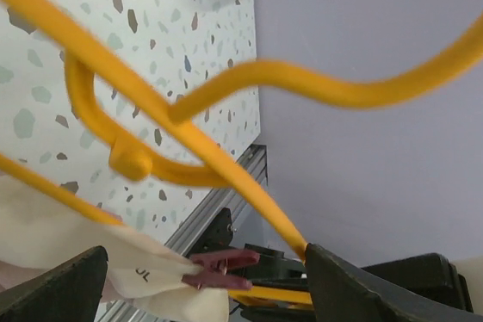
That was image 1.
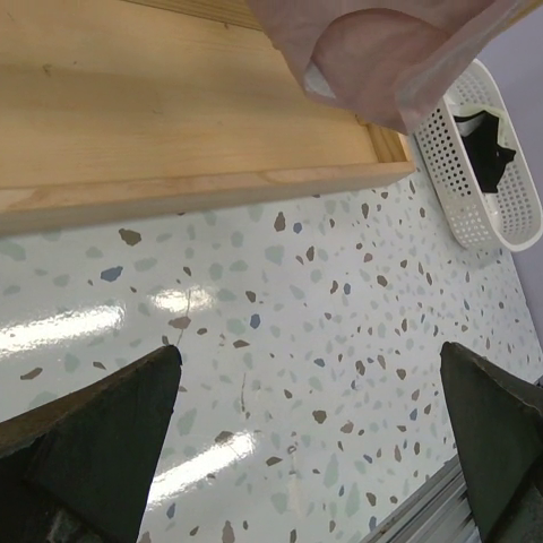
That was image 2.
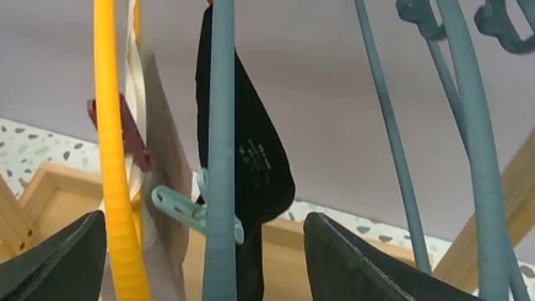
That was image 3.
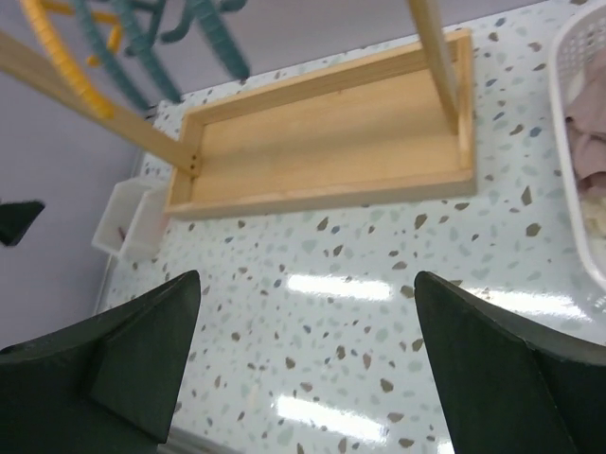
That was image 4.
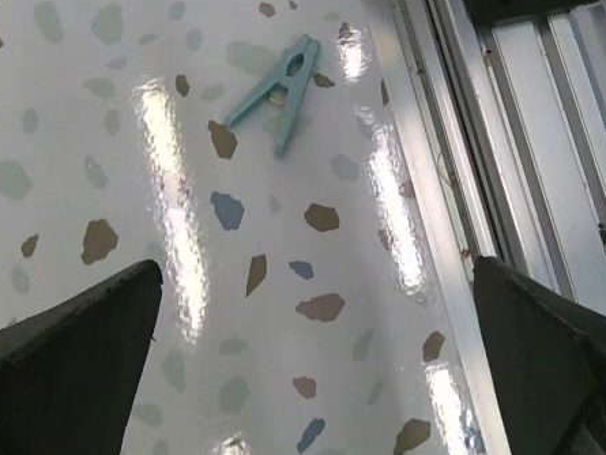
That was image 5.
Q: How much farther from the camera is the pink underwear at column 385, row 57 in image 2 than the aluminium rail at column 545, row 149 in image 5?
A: 6.8 cm
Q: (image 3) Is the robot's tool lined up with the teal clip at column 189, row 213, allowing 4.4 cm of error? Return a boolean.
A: false
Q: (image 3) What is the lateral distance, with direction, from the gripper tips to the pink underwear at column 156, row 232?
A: left: 3.3 cm
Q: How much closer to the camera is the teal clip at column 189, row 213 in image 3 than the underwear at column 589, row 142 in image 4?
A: 13.9 cm
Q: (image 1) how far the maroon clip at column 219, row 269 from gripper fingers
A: 4.2 cm
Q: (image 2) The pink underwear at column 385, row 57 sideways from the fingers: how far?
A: right: 4.6 cm
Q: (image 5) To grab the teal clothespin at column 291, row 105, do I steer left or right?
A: left
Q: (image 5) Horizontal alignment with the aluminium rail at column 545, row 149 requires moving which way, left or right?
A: right
